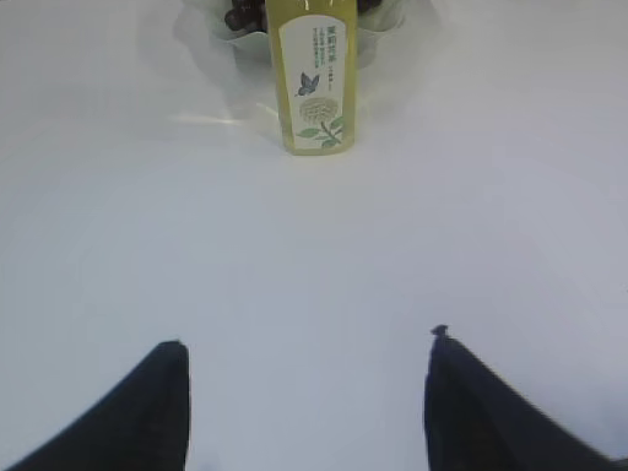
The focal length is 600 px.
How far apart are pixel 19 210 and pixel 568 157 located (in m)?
0.427

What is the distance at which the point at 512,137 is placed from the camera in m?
0.489

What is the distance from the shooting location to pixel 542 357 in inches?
14.73

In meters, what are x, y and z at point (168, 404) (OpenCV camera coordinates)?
(-0.025, 0.028, 0.102)

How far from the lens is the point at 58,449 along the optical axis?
3.12 inches

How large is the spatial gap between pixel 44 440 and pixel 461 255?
0.289 metres

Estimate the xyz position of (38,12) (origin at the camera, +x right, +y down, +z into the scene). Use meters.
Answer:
(-0.292, -0.236, 0.633)

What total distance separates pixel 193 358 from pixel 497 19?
17.03 inches

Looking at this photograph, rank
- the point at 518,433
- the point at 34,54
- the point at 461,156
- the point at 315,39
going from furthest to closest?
the point at 34,54 → the point at 461,156 → the point at 315,39 → the point at 518,433

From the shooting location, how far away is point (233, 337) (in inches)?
15.37

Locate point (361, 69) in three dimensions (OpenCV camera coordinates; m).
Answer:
(0.043, -0.152, 0.550)

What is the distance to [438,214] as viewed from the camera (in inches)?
17.50

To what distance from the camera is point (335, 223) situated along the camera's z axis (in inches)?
17.46

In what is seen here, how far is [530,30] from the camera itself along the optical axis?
57.2cm

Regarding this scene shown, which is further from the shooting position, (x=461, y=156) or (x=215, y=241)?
(x=461, y=156)

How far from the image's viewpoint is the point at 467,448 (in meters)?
0.096

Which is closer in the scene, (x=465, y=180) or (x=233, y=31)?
(x=465, y=180)

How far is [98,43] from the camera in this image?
0.595 metres

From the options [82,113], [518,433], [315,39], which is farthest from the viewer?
[82,113]

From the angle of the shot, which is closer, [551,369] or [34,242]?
[551,369]

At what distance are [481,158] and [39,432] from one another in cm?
36.2

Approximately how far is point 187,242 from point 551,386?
0.259 m

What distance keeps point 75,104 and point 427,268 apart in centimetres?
34.8
